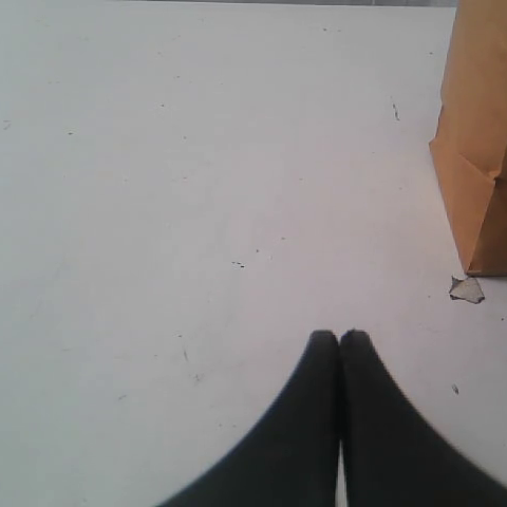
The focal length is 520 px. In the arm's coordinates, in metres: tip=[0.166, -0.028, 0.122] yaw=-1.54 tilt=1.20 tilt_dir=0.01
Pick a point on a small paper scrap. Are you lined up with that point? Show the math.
Small paper scrap: at (467, 290)
Going straight down, the gripper lands: below the image
Error right in the image ≈ 0.089 m
Error up in the image ≈ 0.141 m
Image right, in the arm's axes = (cos(yaw), sin(yaw)) = (cos(-1.54), sin(-1.54)) = (0.031, -1.000)
Image up, in the arm's axes = (-sin(yaw), cos(yaw)) = (1.000, 0.031)
Move = error right × image right + error up × image up = 0.089 × (0.031, -1.000) + 0.141 × (1.000, 0.031) = (0.144, -0.085) m
Goal = tip + move = (0.166, -0.028) + (0.144, -0.085) = (0.310, -0.113) m
Distance to move = √(0.144² + (-0.085)²) = 0.167 m
Lined up (within 0.02 m)? 0.167 ≥ 0.02, so no
